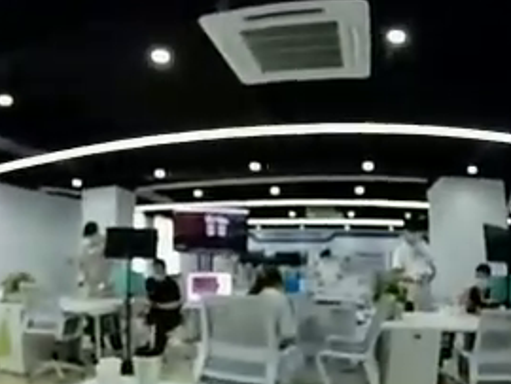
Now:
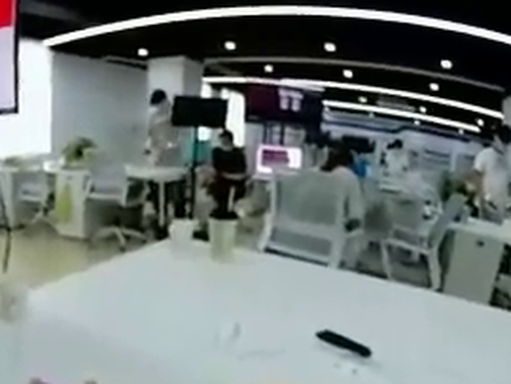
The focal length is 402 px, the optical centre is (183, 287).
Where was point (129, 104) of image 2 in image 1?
[65, 236]
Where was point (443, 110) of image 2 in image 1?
[371, 211]
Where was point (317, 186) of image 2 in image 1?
[245, 311]
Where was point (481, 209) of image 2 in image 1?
[415, 301]
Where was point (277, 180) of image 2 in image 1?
[206, 308]
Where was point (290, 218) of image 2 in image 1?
[222, 344]
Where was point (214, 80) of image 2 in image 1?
[147, 208]
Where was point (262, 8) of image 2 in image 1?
[189, 134]
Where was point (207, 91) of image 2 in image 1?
[139, 221]
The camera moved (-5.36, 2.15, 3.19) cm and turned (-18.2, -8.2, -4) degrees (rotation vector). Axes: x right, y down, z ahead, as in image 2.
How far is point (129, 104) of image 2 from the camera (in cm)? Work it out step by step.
In image 1: (65, 236)
Lens distortion: too large to triangulate
Estimated depth ≈ 619.6 cm
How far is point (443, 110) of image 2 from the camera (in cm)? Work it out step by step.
In image 1: (371, 211)
Lens distortion: too large to triangulate
Estimated depth ≈ 462.1 cm
